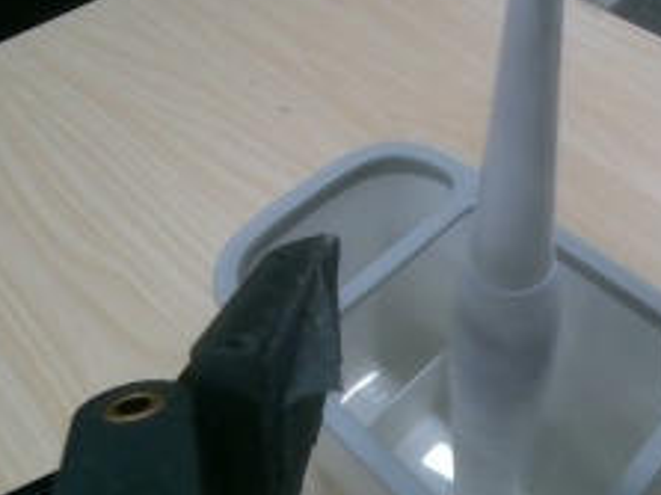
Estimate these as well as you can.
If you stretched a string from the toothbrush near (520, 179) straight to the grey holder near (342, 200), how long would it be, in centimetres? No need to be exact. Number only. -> 10
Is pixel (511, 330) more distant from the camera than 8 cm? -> yes
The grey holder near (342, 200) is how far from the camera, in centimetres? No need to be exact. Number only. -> 19
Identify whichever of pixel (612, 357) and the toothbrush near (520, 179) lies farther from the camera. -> pixel (612, 357)
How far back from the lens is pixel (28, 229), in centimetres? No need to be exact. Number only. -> 35
